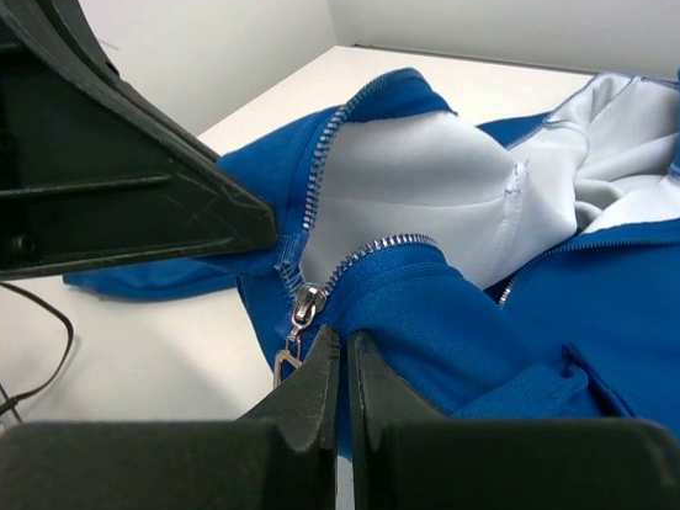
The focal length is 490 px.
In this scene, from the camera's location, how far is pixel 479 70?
669 mm

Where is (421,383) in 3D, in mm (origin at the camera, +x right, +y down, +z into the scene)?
(25, 40, 148)

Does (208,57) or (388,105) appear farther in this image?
(208,57)

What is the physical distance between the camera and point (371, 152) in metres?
0.190

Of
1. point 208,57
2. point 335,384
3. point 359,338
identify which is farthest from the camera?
point 208,57

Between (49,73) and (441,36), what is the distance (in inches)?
27.99

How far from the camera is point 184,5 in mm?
685

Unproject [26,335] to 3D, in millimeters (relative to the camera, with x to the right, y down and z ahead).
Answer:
(-324, 83, 501)

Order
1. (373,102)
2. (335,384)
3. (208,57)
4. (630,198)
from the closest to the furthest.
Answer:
1. (335,384)
2. (373,102)
3. (630,198)
4. (208,57)

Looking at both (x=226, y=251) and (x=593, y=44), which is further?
(x=593, y=44)

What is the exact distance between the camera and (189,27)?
0.703 meters

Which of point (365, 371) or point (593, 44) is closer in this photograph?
point (365, 371)

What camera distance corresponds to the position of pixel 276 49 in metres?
0.814

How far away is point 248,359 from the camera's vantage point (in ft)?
1.332

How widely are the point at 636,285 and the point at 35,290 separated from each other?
1.960ft

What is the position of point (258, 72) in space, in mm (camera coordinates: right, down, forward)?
(-135, -301, 805)

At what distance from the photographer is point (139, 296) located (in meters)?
0.497

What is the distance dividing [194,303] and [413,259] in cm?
35.9

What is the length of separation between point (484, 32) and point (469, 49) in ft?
0.122

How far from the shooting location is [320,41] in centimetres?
86.9

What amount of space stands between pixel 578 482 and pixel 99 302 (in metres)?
0.552

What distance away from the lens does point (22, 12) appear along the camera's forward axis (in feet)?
0.445

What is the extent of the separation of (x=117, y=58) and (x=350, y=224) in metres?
0.599
